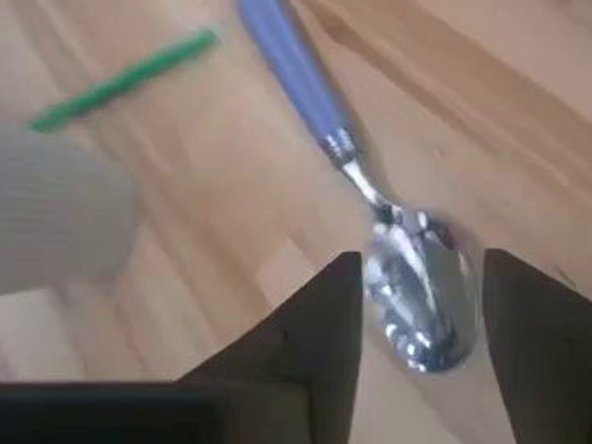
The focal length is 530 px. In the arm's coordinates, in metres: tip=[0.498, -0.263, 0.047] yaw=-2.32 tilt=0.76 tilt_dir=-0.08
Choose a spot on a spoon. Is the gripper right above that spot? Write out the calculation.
Spoon: at (405, 285)
Going straight down, the gripper lands at: (498, 278)
Offset right in the picture ~ -0.025 m
Offset up in the picture ~ -0.001 m
Picture right, in the arm's axes = (cos(yaw), sin(yaw)) = (cos(-2.32), sin(-2.32)) = (-0.681, -0.732)
Picture up, in the arm's axes = (-sin(yaw), cos(yaw)) = (0.732, -0.681)
Move = offset right * picture right + offset up * picture up = -0.025 * (-0.681, -0.732) + (-0.001) * (0.732, -0.681) = (0.016, 0.019) m
Goal = tip + move = (0.498, -0.263) + (0.016, 0.019) = (0.514, -0.244) m
Length of the move = sqrt(0.016**2 + 0.019**2) = 0.025 m
Lined up (within 0.02 m)? 0.025 >= 0.02, so no
